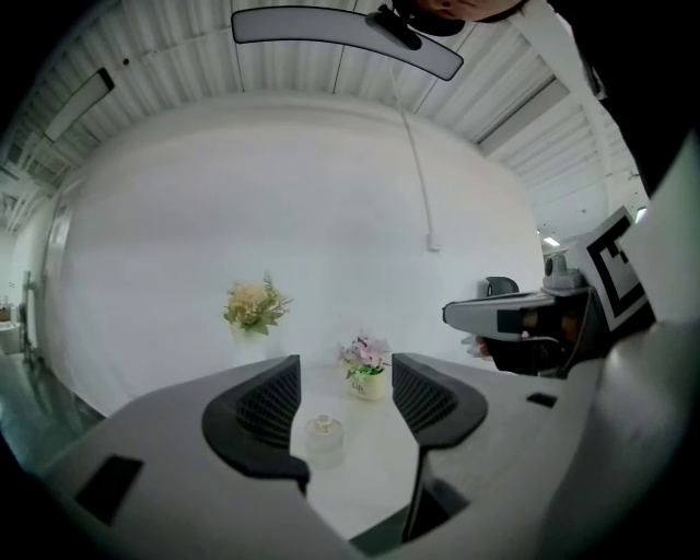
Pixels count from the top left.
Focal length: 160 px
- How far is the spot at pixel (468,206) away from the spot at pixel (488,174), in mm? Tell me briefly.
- Roughly 705 mm.
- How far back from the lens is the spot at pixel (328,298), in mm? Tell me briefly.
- 678 mm from the camera.
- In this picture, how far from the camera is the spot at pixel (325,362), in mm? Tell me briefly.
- About 638 mm from the camera.
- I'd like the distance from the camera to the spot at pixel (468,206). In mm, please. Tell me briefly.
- Looks like 968 mm.
